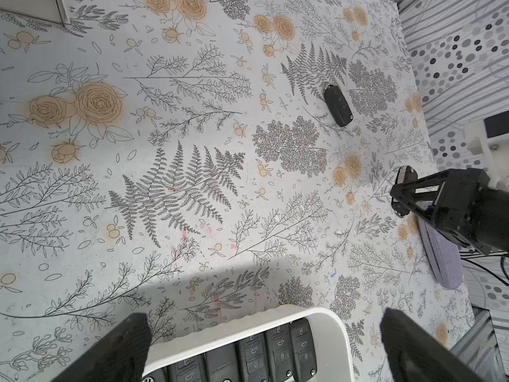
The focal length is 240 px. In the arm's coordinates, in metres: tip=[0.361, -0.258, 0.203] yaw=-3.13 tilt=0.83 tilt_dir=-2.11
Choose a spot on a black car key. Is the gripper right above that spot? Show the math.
Black car key: at (277, 340)
Where the gripper would land: (172, 269)
Error right in the picture ~ 0.120 m
Error up in the picture ~ -0.079 m
Picture right, in the arm's axes = (cos(yaw), sin(yaw)) = (cos(-3.13), sin(-3.13)) = (-1.000, -0.012)
Picture up, in the arm's axes = (-sin(yaw), cos(yaw)) = (0.012, -1.000)
Move = error right * picture right + error up * picture up = 0.120 * (-1.000, -0.012) + (-0.079) * (0.012, -1.000) = (-0.121, 0.078) m
Goal = tip + move = (0.361, -0.258) + (-0.121, 0.078) = (0.240, -0.180) m
Distance to move = sqrt((-0.121)**2 + 0.078**2) = 0.144 m
Lined up (within 0.02 m)? 0.144 >= 0.02, so no
